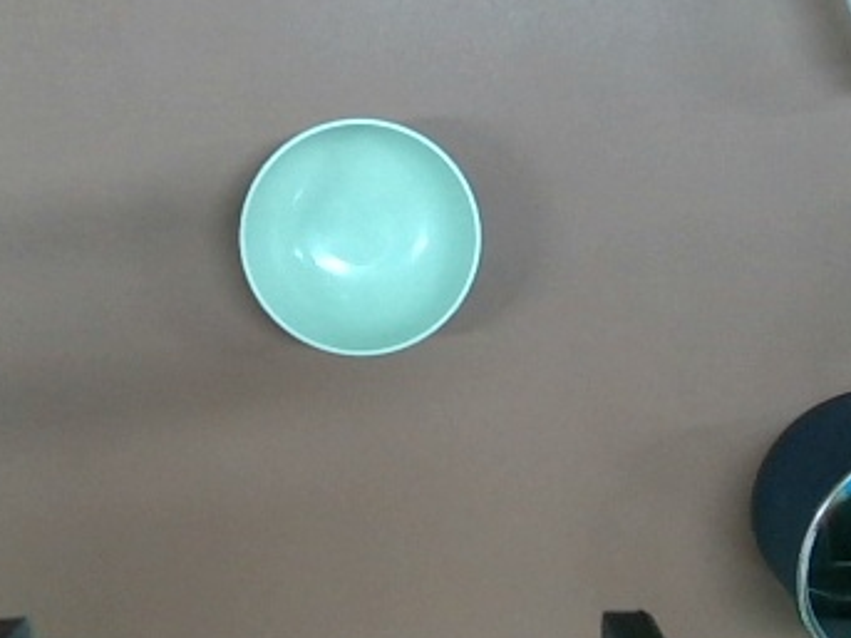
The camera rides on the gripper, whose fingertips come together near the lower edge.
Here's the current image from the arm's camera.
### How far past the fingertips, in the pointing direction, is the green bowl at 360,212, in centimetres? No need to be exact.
I'd say 42 centimetres.

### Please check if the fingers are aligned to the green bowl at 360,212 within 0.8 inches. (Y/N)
N.

